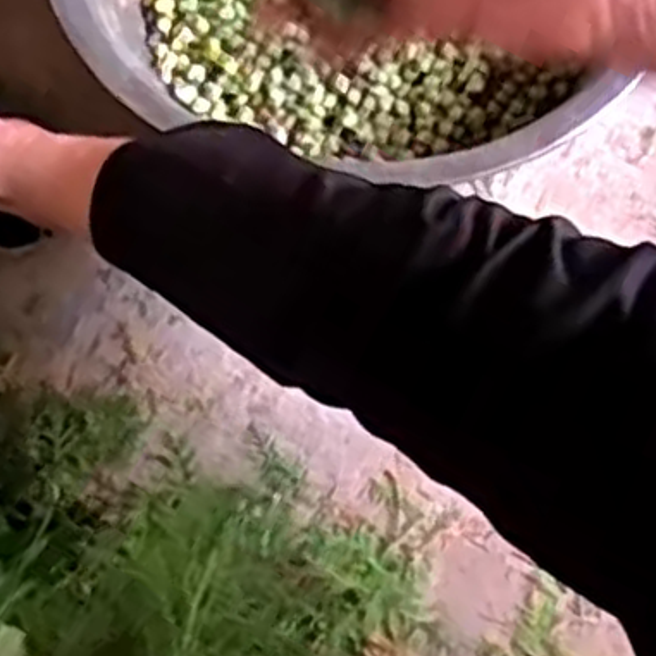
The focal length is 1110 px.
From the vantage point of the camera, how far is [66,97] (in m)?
0.86

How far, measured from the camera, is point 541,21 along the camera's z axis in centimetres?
33.4

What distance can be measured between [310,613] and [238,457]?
113 mm

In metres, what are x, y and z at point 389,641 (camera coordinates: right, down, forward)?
(0.040, 0.199, 0.737)

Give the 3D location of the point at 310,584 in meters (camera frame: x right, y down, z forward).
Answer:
(-0.011, 0.164, 0.740)

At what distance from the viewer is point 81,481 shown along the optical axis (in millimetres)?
769

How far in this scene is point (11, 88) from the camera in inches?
34.56

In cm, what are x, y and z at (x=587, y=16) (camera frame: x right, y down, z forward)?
(7.9, -9.4, 32.7)

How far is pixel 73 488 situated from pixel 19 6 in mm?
406

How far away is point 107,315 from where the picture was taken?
80.5 cm

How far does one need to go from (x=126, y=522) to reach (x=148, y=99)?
0.28 metres

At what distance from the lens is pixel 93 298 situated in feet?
2.66

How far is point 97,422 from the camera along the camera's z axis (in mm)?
784

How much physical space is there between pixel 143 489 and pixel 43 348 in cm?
12.7

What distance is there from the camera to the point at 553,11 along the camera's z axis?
32.9 cm

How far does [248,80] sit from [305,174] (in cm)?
23.9

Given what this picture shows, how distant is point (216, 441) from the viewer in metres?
0.78
